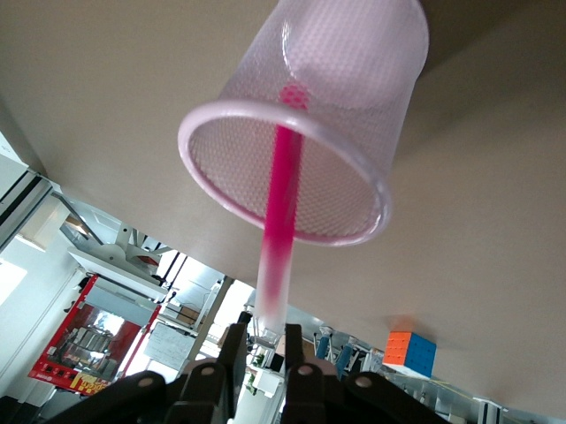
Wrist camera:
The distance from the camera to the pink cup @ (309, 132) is 96 mm.
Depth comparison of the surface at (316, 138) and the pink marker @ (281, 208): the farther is the pink marker @ (281, 208).
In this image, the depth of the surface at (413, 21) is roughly 141 mm.
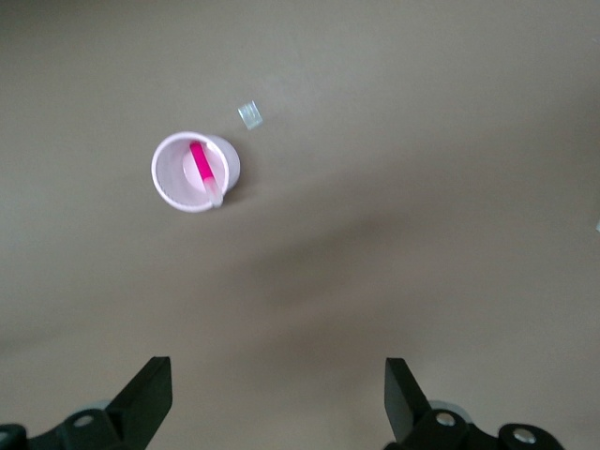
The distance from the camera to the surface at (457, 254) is 539 mm.
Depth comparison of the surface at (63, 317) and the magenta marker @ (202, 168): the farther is the surface at (63, 317).
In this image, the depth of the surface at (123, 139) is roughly 492 mm.
